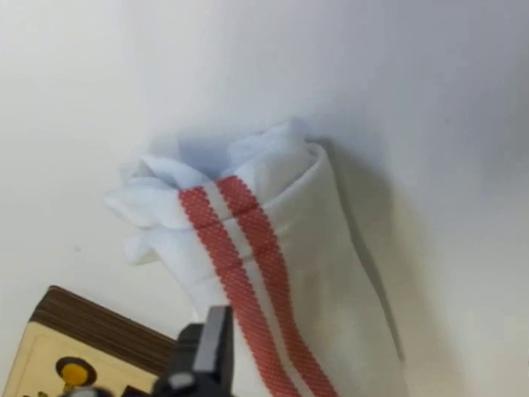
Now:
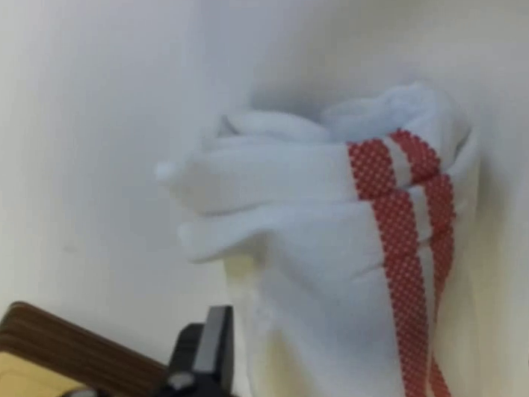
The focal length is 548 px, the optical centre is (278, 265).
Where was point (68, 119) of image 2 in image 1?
[55, 160]
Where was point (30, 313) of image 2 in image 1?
[60, 294]
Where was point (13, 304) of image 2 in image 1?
[49, 287]
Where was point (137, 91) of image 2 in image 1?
[95, 137]
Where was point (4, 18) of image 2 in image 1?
[1, 97]
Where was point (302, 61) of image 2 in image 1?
[206, 107]
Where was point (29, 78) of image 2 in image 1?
[25, 134]
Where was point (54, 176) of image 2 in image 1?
[55, 198]
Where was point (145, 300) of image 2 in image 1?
[136, 285]
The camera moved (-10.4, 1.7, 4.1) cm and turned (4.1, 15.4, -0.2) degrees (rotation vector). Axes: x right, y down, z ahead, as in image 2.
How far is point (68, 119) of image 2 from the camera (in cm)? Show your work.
In image 1: (55, 160)
Lens distortion: small
With the camera's turn undone = (55, 160) rotated by (-4.1, -15.4, 0.2) degrees = (-138, 185)
Shift in x = -138 − 68 = -206 px
Pixels from centre = -138 − 278 = -416 px
Depth = (focal length × move right − pixels from centre × move ahead) / shift = (548 × (-10.4) − (-416) × 4.1) / (-206) = (-5699.2 − (-1705.6)) / (-206) = -3993.6 / (-206) = 19.4 cm
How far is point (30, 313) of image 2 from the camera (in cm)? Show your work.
In image 1: (60, 294)
Lens distortion: small
With the camera's turn undone = (60, 294) rotated by (-4.1, -15.4, 0.2) degrees = (-139, 341)
Shift in x = -139 − 30 = -169 px
Pixels from centre = -139 − 278 = -417 px
Depth = (focal length × move right − pixels from centre × move ahead) / shift = (548 × (-10.4) − (-417) × 4.1) / (-169) = (-5699.2 − (-1709.7)) / (-169) = -3989.5 / (-169) = 23.6 cm
